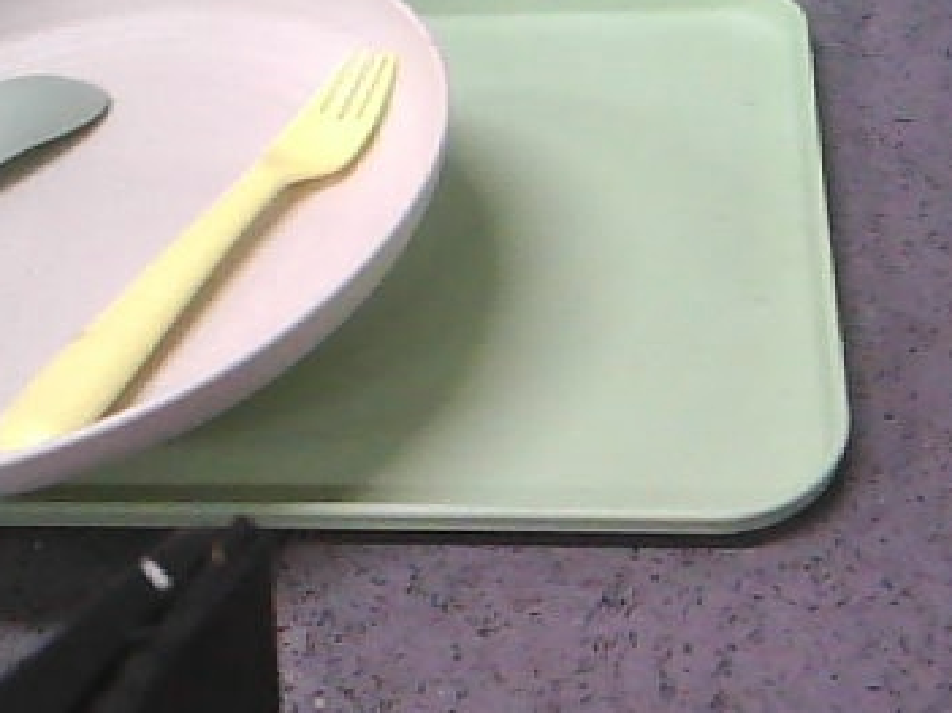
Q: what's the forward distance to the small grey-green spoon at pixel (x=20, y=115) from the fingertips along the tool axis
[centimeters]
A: 34.7 centimeters
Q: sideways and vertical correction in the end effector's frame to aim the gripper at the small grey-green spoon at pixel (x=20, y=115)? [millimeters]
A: 202 millimeters left, then 48 millimeters down
